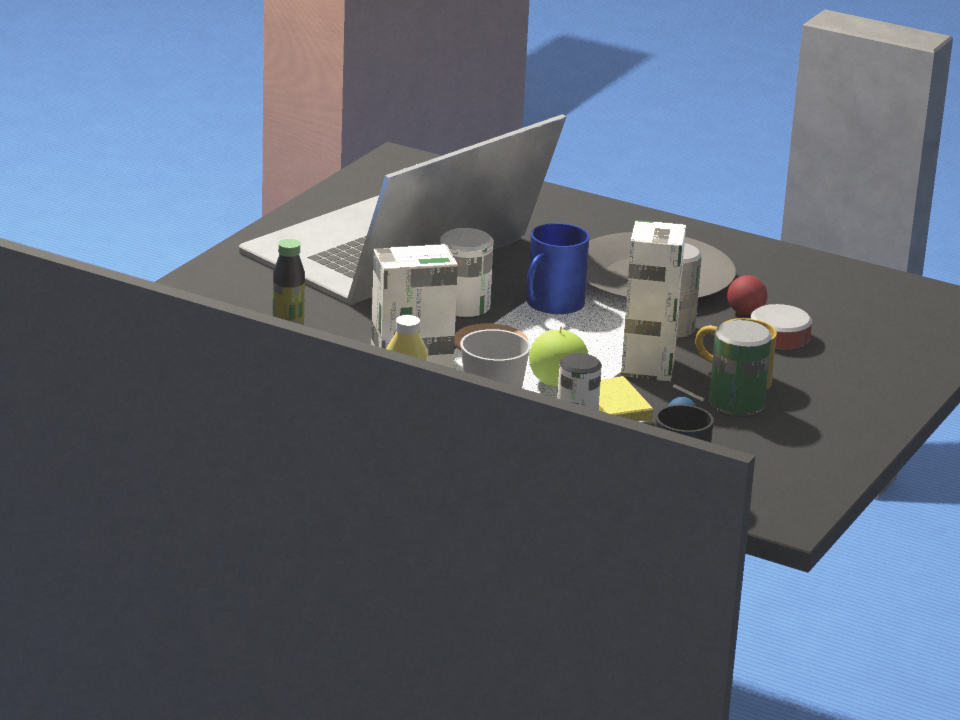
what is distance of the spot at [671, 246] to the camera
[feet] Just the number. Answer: 11.6
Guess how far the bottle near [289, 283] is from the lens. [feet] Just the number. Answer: 12.0
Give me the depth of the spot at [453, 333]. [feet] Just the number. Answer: 11.8
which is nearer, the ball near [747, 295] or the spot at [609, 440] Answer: spot at [609, 440]
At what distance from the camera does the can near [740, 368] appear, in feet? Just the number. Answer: 11.5
